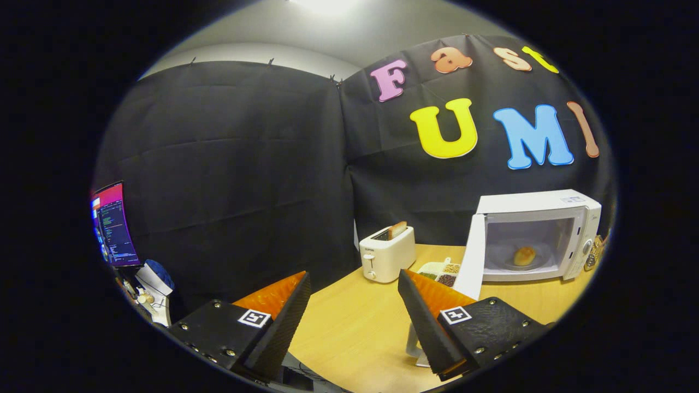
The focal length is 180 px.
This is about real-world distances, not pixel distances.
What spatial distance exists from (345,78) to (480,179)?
51.22 inches

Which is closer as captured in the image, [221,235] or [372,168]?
[221,235]

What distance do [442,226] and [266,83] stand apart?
1.278 meters

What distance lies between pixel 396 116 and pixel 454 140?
0.351 metres

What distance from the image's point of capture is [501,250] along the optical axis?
33.0cm

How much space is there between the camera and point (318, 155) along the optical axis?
0.900 m

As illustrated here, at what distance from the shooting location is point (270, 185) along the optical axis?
0.735m

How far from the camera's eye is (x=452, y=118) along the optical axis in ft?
2.102

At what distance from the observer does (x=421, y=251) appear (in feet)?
2.346

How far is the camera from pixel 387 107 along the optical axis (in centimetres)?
85.7

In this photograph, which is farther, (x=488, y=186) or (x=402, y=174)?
(x=402, y=174)

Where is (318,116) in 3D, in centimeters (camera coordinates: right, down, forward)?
(-20.9, -57.6, 90.3)

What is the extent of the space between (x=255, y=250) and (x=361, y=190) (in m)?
0.679

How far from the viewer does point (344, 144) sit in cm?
102.3

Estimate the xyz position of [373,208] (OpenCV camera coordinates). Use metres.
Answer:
(0.109, 0.030, 1.001)

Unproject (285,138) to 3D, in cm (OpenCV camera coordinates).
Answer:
(-33.9, -36.5, 78.2)

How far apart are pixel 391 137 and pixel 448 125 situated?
0.311 metres

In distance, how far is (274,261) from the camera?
72.0 centimetres

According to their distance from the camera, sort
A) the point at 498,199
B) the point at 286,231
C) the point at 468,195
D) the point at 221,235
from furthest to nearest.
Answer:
the point at 286,231 → the point at 468,195 → the point at 221,235 → the point at 498,199

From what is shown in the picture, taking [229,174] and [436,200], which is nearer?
[229,174]

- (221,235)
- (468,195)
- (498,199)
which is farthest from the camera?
(468,195)

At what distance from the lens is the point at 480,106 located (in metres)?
0.525

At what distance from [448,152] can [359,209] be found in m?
0.619
